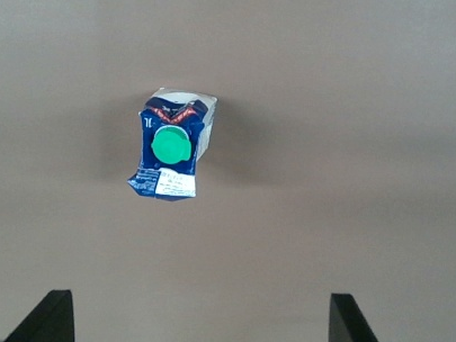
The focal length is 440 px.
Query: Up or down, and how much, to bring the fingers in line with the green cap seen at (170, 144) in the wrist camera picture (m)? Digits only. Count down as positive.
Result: -0.035
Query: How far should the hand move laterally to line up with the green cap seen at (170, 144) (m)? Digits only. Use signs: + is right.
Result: -0.043
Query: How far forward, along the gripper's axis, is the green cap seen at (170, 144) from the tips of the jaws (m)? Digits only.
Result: 0.222
